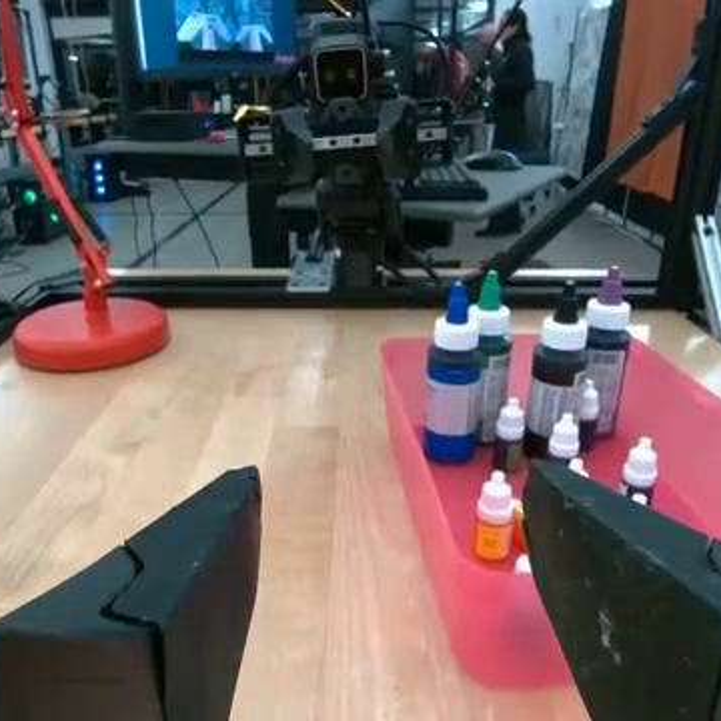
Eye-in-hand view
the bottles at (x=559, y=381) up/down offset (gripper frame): 9.6 cm down
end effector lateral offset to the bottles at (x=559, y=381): 13.9 cm right
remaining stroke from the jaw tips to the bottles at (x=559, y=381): 29.6 cm
